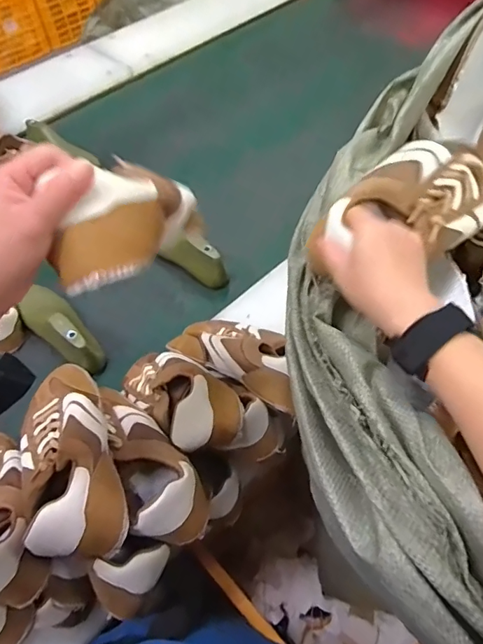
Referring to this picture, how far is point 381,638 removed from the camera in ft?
2.73

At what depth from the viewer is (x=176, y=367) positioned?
565mm

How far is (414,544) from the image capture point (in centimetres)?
31.3

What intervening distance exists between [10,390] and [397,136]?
0.41 metres

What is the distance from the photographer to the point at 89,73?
1.36 metres

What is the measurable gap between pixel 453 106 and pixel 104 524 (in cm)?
54.7

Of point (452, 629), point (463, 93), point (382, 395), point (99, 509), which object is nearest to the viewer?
point (452, 629)

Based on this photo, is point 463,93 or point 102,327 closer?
point 463,93

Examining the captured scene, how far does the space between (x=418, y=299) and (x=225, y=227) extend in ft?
2.28

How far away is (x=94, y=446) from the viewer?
442mm

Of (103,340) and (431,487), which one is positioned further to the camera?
(103,340)

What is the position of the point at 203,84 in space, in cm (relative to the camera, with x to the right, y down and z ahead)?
(-11.1, -69.3, 134.4)

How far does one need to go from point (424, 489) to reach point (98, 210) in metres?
0.29

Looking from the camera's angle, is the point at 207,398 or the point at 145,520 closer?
the point at 145,520

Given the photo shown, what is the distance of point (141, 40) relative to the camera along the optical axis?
1.51m

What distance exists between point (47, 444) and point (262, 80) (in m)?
1.24

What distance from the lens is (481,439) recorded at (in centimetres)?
30.8

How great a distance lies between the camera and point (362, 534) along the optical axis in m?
0.34

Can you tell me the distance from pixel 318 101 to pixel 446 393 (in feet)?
4.07

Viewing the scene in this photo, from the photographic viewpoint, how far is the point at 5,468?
521 millimetres

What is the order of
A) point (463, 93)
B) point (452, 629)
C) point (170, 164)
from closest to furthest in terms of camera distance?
point (452, 629) → point (463, 93) → point (170, 164)

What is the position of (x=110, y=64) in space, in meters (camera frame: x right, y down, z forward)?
(-0.390, -0.771, 1.377)

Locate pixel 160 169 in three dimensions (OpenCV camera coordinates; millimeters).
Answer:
(-241, -456, 1373)
